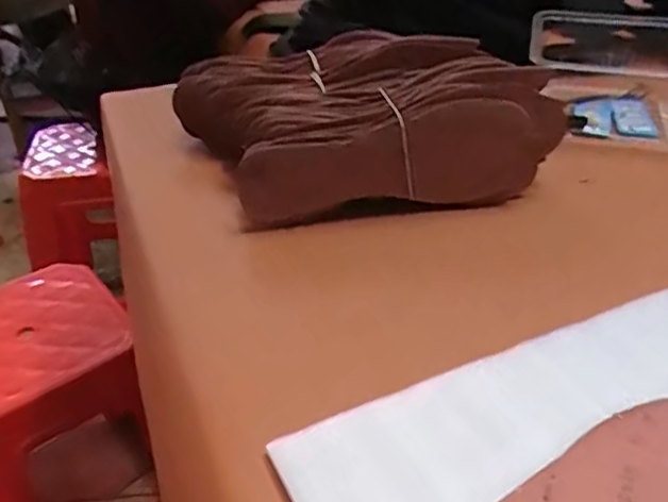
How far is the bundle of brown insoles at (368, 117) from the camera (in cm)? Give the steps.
Edges: (174, 112), (552, 72)
Actual span ≈ 38.2 cm
Span in pixels = √((552 − 174)² + (112 − 72)²) = 380 px
Focal length ≈ 670 px
Distance from the camera = focal length × actual span ÷ span in pixels = 670 × 38.2 ÷ 380 = 67.4 cm
